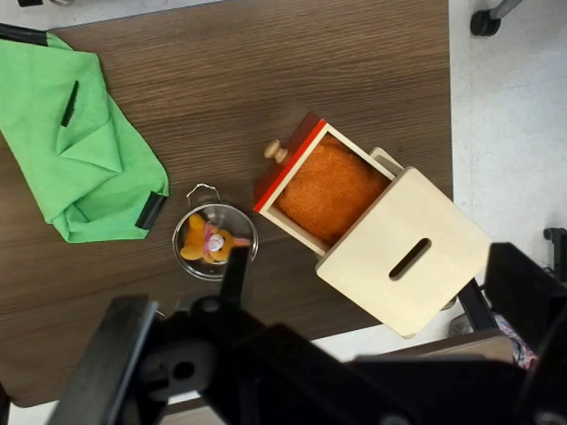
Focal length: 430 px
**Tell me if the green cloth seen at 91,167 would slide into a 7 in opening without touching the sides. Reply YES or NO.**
YES

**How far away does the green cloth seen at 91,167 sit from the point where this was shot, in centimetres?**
around 46.5 cm

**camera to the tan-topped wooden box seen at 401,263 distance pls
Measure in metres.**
around 0.467 m

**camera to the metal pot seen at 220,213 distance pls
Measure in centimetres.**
around 51.1 cm

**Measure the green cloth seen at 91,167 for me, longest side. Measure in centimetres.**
around 22.2 cm

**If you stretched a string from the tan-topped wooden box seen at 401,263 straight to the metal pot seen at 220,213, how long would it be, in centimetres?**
around 21.5 cm

